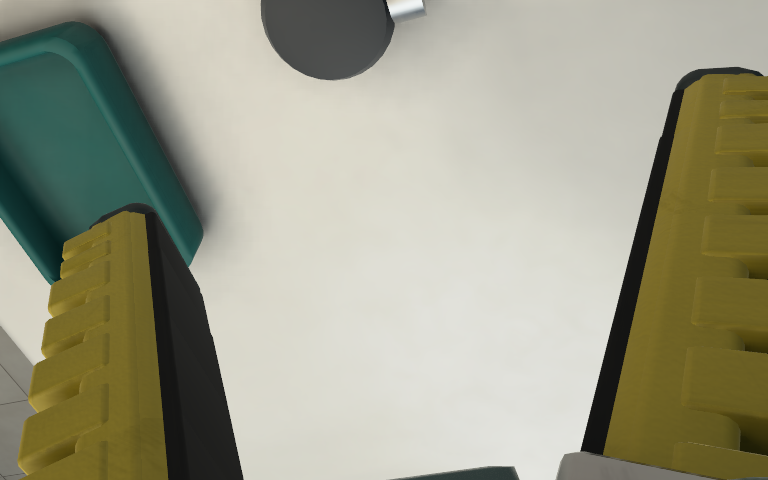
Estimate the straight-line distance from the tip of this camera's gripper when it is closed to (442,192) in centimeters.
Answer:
17.9

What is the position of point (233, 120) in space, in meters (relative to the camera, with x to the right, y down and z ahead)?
(-0.070, -0.055, 0.300)

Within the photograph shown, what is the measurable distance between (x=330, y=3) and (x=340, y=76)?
1.07 inches

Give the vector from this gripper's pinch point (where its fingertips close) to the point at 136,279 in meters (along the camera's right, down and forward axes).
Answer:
(-0.049, 0.016, -0.025)

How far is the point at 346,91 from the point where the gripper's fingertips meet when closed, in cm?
16.2

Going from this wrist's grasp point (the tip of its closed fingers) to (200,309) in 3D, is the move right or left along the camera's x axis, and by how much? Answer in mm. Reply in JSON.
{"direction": "left", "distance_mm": 46}

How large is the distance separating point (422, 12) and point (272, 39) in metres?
0.056

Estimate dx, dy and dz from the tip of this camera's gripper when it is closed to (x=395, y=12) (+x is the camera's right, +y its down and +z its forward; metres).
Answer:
(-0.001, -0.073, 0.094)

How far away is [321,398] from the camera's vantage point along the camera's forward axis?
1.335ft

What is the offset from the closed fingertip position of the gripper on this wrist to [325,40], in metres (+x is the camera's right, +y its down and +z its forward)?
(-0.027, -0.064, 0.097)

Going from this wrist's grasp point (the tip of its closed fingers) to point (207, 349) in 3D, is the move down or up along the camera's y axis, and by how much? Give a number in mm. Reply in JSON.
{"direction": "down", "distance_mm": 30}

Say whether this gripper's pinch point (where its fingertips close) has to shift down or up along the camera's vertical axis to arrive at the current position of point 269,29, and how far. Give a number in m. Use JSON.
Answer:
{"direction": "up", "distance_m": 0.068}

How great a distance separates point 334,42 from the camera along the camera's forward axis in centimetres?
23.7

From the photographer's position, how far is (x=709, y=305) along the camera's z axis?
0.073m

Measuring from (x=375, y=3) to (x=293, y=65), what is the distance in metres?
0.039

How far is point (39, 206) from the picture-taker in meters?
0.321

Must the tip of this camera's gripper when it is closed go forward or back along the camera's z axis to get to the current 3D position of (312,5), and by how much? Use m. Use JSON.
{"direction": "forward", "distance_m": 0.090}

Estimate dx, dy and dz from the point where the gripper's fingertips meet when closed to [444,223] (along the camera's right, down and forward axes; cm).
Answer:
(2.5, 0.0, 18.8)

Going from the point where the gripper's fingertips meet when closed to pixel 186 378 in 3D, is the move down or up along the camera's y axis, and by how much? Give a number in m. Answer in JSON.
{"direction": "down", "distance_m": 0.030}

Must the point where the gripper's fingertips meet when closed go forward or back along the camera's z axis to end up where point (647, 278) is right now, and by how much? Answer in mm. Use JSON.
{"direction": "back", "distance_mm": 58}
